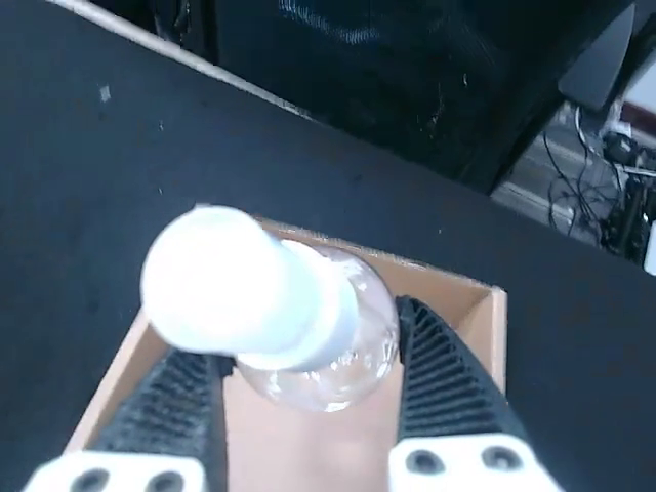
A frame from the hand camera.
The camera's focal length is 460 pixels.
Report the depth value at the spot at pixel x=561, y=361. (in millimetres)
266
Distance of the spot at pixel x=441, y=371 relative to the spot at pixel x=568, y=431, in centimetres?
19.3
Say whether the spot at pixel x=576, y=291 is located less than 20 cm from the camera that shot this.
No
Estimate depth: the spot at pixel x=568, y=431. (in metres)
0.247
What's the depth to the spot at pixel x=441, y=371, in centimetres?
10.2
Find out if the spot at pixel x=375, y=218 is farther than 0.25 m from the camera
Yes
